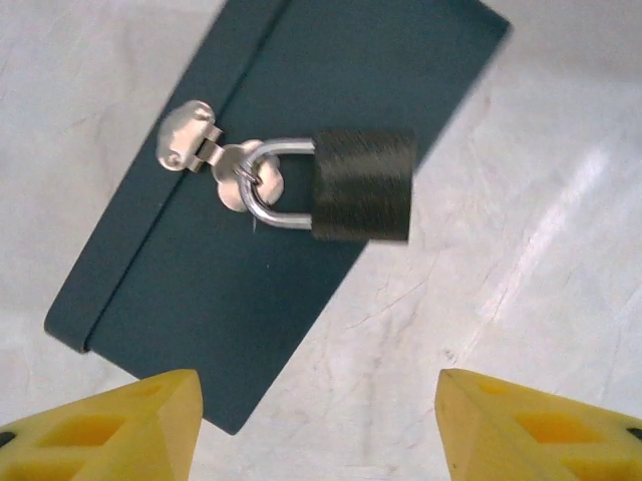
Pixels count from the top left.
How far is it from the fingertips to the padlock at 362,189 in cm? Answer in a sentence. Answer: I'd put it at 5 centimeters.
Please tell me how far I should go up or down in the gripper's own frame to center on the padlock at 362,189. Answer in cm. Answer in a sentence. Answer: Shift 4 centimeters up.
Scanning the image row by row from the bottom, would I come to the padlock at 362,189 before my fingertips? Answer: No.
